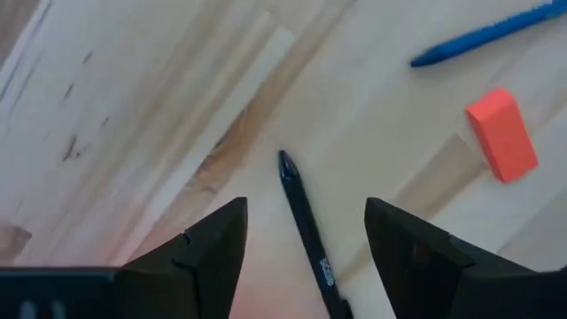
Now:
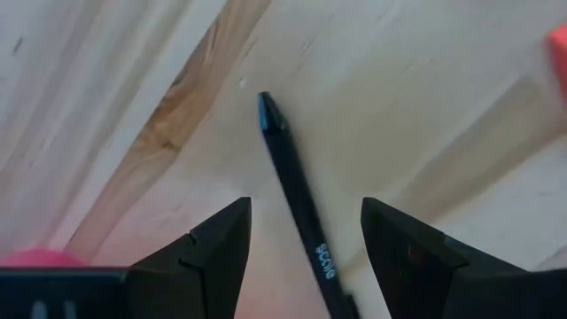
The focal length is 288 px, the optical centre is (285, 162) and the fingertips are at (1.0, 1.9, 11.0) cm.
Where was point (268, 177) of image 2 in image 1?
[284, 212]
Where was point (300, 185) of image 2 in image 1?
[308, 216]
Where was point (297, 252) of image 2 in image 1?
[304, 265]
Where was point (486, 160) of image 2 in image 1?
[436, 191]
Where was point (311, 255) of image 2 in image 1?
[315, 266]
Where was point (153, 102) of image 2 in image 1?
[200, 158]
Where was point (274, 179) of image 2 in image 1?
[289, 213]
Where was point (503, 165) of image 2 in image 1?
[448, 194]
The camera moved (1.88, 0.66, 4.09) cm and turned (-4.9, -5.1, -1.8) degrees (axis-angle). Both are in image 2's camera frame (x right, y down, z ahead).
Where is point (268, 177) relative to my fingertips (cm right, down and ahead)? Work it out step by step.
Same point in image 1: (284, 212)
Lens distortion: small
Corrected for the turn = (284, 212) rotated by (4.9, 5.1, 1.8) degrees = (308, 187)
Parallax in x = 308 - 268 = 40 px
Pixels from centre = 308 - 285 = 23 px
Depth = (focal length * move right - pixels from centre * move ahead) / parallax = (288 * 1.88 - 23 * 4.09) / 40 = (541.44 - 94.07) / 40 = 447.37 / 40 = 11.2 cm
Right of the camera = (x - centre x) * depth / focal length = (268 - 285) * 11.2 / 288 = -0.7 cm
Down from the camera = (y - centre y) * depth / focal length = (177 - 162) * 11.2 / 288 = 0.6 cm
From the fingertips = (right, down, depth) - fingertips = (-0.7, 0.6, 11.2) - (1.0, 1.9, 11.0) = (-1.7, -1.3, 0.2) cm
Is that point where the fingertips would close? maybe
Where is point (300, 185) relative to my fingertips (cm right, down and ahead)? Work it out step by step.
Same point in image 1: (308, 216)
Lens distortion: small
Corrected for the turn = (308, 216) rotated by (4.9, 5.1, 1.8) degrees = (332, 192)
Parallax in x = 332 - 300 = 32 px
Pixels from centre = 332 - 285 = 47 px
Depth = (focal length * move right - pixels from centre * move ahead) / parallax = (288 * 1.88 - 47 * 4.09) / 32 = (541.44 - 192.23) / 32 = 349.21 / 32 = 10.9 cm
Right of the camera = (x - centre x) * depth / focal length = (300 - 285) * 10.9 / 288 = 0.6 cm
Down from the camera = (y - centre y) * depth / focal length = (185 - 162) * 10.9 / 288 = 0.9 cm
From the fingertips = (right, down, depth) - fingertips = (0.6, 0.9, 10.9) - (1.0, 1.9, 11.0) = (-0.4, -1.0, -0.1) cm
Is that point where the fingertips would close? yes
